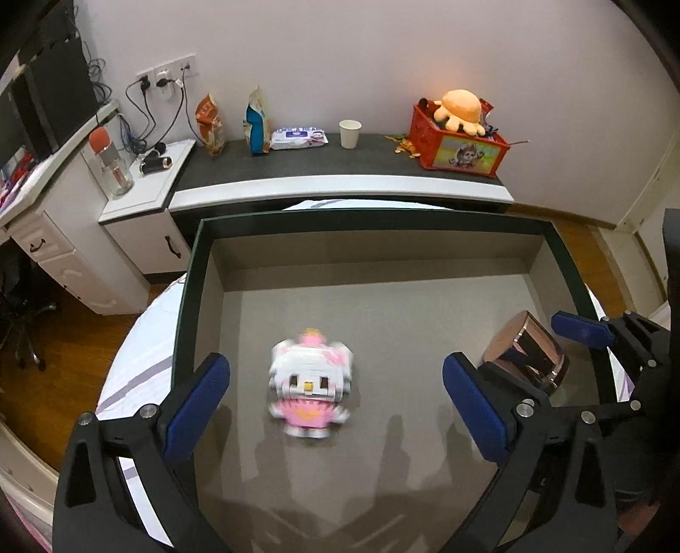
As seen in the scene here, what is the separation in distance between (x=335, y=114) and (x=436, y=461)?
3.296 feet

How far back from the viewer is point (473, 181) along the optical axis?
2.578 feet

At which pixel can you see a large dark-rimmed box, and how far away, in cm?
(374, 223), 16.7 cm

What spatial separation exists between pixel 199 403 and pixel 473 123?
95.6 centimetres

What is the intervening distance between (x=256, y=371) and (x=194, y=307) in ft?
0.19

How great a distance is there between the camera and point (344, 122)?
780 mm

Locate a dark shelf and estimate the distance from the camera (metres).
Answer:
(297, 166), 0.755 metres

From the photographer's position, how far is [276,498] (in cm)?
11.4

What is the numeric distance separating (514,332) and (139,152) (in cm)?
122.2

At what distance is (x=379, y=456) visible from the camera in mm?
131

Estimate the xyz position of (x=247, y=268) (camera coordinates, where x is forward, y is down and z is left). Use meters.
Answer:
(0.185, -0.009, 0.063)

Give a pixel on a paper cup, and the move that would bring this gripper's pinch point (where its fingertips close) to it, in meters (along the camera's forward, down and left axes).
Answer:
[350, 134], offset (0.649, -0.520, -0.056)

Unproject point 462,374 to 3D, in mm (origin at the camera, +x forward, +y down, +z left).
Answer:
(88, 36, -50)

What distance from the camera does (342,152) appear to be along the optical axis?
81.0 centimetres

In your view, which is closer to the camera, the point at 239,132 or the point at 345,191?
the point at 345,191

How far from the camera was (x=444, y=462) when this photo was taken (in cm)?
12.7

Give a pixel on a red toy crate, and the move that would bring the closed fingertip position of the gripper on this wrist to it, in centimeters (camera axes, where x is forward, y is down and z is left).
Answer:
(459, 145), offset (57.2, -47.5, -41.2)

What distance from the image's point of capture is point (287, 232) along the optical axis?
0.17 m

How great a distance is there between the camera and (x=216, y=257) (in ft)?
0.53

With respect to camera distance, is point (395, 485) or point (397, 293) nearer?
point (395, 485)

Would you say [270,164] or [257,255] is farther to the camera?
[270,164]
